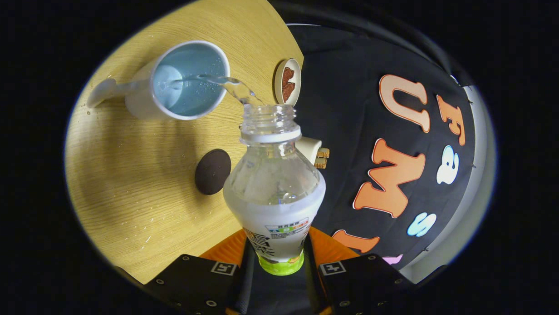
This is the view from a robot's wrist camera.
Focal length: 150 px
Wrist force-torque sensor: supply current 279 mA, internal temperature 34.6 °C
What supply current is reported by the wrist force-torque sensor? The reported supply current is 279 mA.
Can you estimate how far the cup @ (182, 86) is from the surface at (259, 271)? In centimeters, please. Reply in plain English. The 3D distance between the surface at (259, 271) and the cup @ (182, 86) comes to 114.9 cm.
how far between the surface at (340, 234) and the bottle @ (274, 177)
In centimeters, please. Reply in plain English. Measured in 3D, the distance from the surface at (340, 234) to the bottle @ (274, 177) is 73.1 cm.
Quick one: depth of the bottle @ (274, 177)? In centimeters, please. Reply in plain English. The bottle @ (274, 177) appears at a camera distance of 7.4 cm.
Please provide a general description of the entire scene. A gripper holds a clear plastic bottle, from which water is pouring into a white vessel with a handle above a light wooden surface. A dark oval object and a small round dish with reddish-brown contents are also nearby. To the right, large orange and pale letters are displayed on a black background.
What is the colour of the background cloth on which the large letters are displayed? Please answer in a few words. Black.
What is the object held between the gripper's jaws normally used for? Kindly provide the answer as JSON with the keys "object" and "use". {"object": "plastic bottle", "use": "storing and pouring drinks"}
